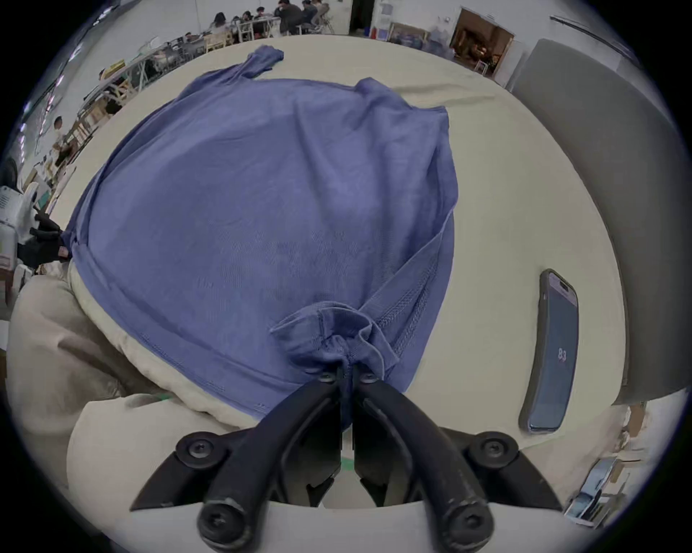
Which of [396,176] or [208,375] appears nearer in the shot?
[208,375]

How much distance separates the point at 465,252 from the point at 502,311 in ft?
0.17

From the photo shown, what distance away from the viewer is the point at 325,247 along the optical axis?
0.13 m

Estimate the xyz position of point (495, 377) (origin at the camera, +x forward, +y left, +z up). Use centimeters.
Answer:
(10.7, -10.4, -7.0)

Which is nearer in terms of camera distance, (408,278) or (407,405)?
(407,405)

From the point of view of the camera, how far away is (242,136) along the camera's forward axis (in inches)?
5.89

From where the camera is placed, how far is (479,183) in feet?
0.53

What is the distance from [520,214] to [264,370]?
0.867ft

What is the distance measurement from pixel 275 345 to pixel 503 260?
180 millimetres

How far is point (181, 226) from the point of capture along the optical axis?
0.408 ft

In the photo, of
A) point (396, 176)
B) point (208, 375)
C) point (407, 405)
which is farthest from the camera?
point (396, 176)

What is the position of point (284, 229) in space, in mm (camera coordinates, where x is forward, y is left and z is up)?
(132, 42, 32)

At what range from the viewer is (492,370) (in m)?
0.11

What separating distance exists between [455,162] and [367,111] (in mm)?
104

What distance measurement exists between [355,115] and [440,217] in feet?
0.45

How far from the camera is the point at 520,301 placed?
125mm

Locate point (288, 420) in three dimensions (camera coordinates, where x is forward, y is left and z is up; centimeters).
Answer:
(6.4, 2.2, -5.4)

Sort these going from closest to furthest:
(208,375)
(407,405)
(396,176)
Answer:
1. (407,405)
2. (208,375)
3. (396,176)

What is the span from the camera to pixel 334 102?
164 millimetres

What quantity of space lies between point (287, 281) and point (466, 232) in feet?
0.44

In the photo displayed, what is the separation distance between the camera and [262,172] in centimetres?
14.2

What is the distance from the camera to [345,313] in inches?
4.38
